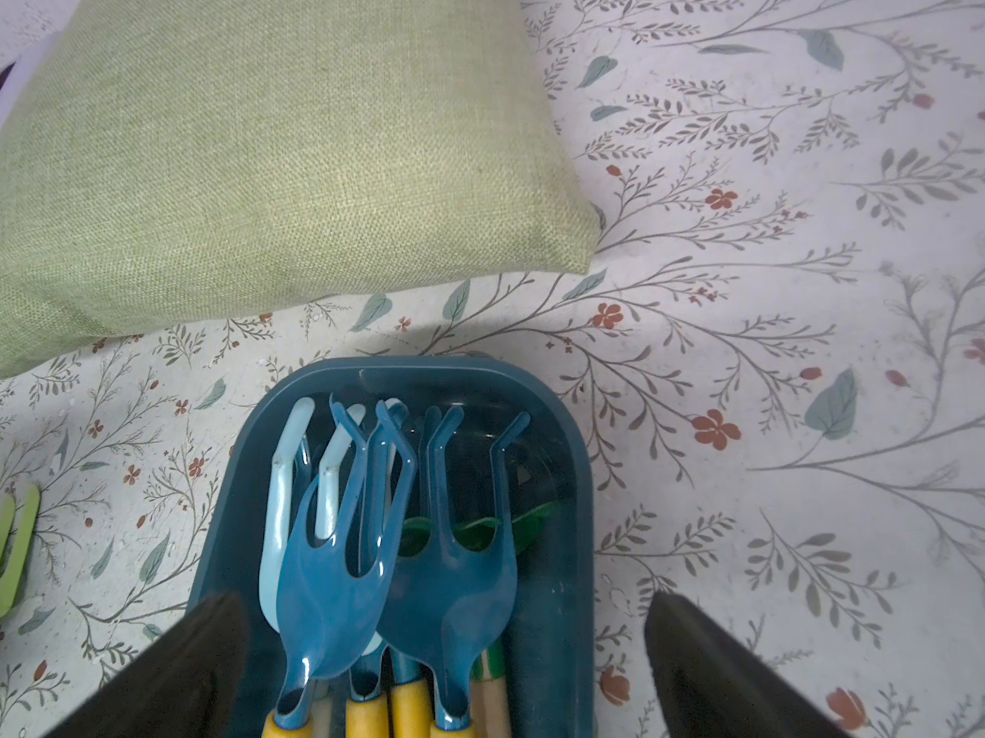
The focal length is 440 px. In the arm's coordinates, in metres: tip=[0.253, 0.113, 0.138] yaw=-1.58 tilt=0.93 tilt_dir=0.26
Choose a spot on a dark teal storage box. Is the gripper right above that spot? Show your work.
Dark teal storage box: pixel (547, 640)
Where the gripper would land: (537, 604)
Offset right in the image ≈ 0.003 m
Offset up in the image ≈ -0.014 m
Image right, in the arm's axes = (cos(yaw), sin(yaw)) = (cos(-1.58), sin(-1.58)) = (-0.009, -1.000)
Image up, in the arm's axes = (-sin(yaw), cos(yaw)) = (1.000, -0.009)
Move = offset right × image right + offset up × image up = 0.003 × (-0.009, -1.000) + (-0.014) × (1.000, -0.009) = (-0.014, -0.003) m
New position = tip + move = (0.253, 0.113) + (-0.014, -0.003) = (0.239, 0.110) m
Length of the move = √((-0.014)² + (-0.003)²) = 0.014 m
Lined up (within 0.02 m)? 0.014 < 0.02, so yes
